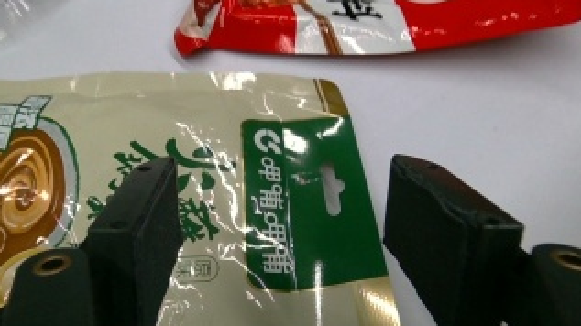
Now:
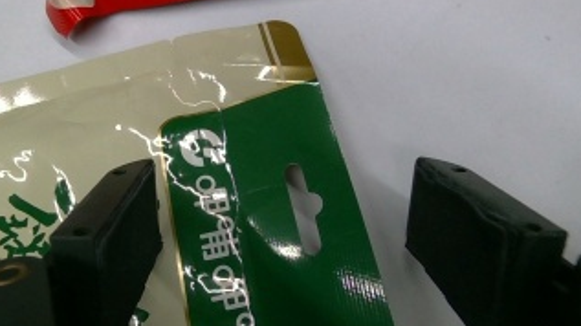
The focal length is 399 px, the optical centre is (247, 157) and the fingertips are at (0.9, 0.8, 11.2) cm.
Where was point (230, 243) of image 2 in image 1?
[278, 201]
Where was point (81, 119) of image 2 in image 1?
[188, 106]
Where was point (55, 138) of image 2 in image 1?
[169, 112]
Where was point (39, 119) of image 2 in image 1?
[157, 100]
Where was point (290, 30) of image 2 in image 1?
[334, 87]
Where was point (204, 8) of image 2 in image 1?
[278, 60]
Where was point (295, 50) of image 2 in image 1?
[337, 98]
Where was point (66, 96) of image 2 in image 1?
[177, 90]
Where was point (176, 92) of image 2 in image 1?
[254, 105]
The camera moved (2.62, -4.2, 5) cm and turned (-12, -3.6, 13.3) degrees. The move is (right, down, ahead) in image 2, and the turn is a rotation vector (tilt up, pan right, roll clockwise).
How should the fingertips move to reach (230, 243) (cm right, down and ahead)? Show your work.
In image 1: (278, 201)
Lens distortion: small
Corrected for the turn = (278, 201) rotated by (12, 3.6, -13.3) degrees = (303, 107)
Shift in y = 107 − 243 = -136 px
Pixels from centre = 107 − 157 = -50 px
Depth = (focal length × move down − pixels from centre × move ahead) / shift = (399 × (-4.2) − (-50) × 5) / (-136) = (-1675.8 − (-250)) / (-136) = -1425.8 / (-136) = 10.5 cm
Right of the camera = (x − centre x) × depth / focal length = (230 − 247) × 10.5 / 399 = -0.4 cm
Down from the camera = (y − centre y) × depth / focal length = (243 − 157) × 10.5 / 399 = 2.3 cm
From the fingertips = (right, down, depth) − fingertips = (-0.4, 2.3, 10.5) − (0.9, 0.8, 11.2) = (-1.3, 1.5, -0.7) cm
Would the fingertips close on that exact spot? maybe
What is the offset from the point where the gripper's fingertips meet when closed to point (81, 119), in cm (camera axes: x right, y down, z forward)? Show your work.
In image 1: (188, 106)
Lens distortion: small
Corrected for the turn = (188, 106) rotated by (12, 3.6, -13.3) degrees = (191, 32)
Shift in x = 191 − 81 = 110 px
Pixels from centre = 191 − 247 = -56 px
Depth = (focal length × move right − pixels from centre × move ahead) / shift = (399 × 2.62 − (-56) × 5) / 110 = (1045.38 − (-280)) / 110 = 1325.38 / 110 = 12.0 cm
Right of the camera = (x − centre x) × depth / focal length = (81 − 247) × 12.0 / 399 = -5.0 cm
Down from the camera = (y − centre y) × depth / focal length = (119 − 157) × 12.0 / 399 = -1.1 cm
From the fingertips = (right, down, depth) − fingertips = (-5.0, -1.1, 12.0) − (0.9, 0.8, 11.2) = (-5.9, -1.9, 0.8) cm
Would the fingertips close on that exact spot? no
